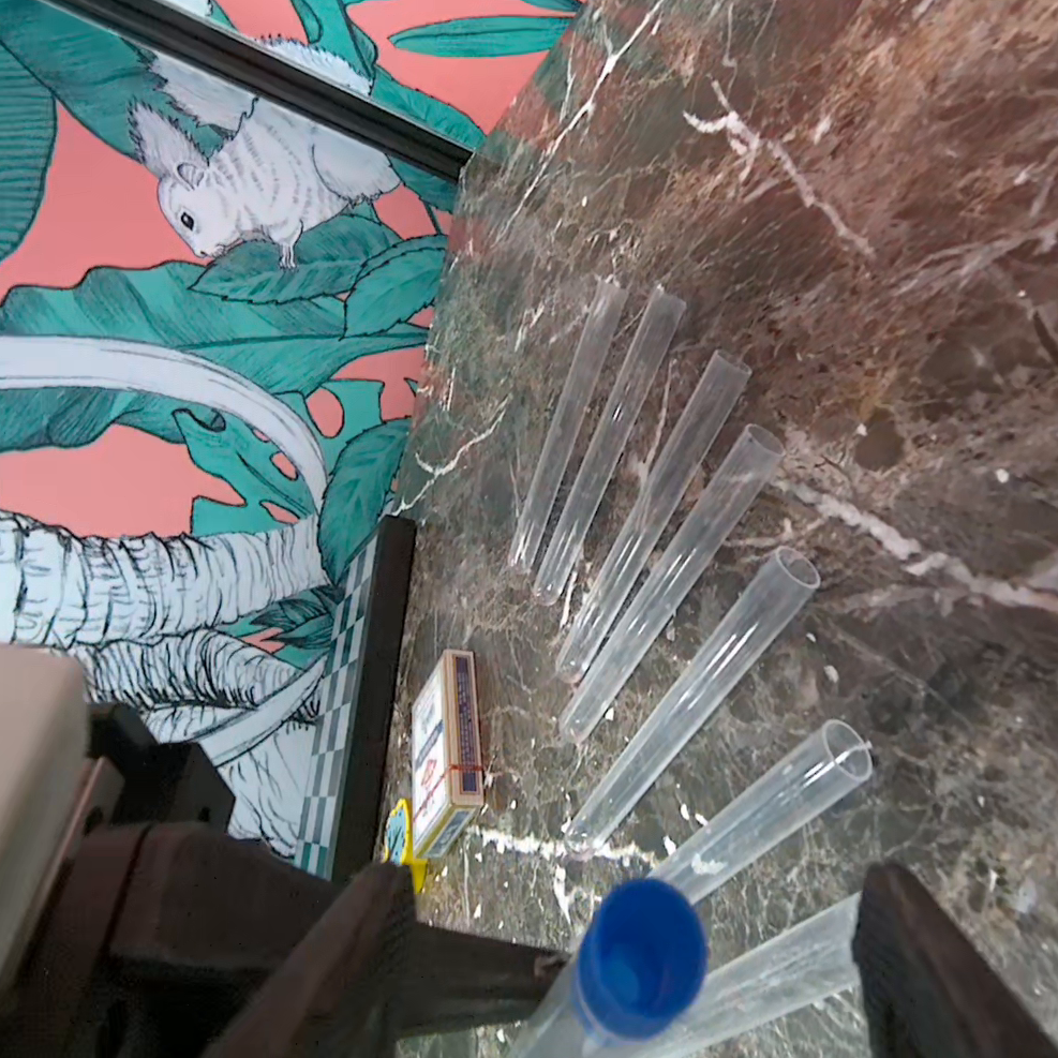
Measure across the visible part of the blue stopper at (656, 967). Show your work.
Actual span ~ 1.7 cm
Edge pixels: (586, 932), (699, 988)
Span in pixels = sqrt((699 - 586)**2 + (988 - 932)**2) = 126 px
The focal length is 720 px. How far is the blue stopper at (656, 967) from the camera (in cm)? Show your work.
Depth = focal length * actual span / span in pixels = 720 * 1.7 / 126 = 9.7 cm
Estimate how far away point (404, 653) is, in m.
0.559
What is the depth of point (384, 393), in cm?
74.8
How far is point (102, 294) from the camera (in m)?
0.629
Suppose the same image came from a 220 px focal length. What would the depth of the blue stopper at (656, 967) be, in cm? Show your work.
Depth = focal length * actual span / span in pixels = 220 * 1.7 / 126 = 3.0 cm
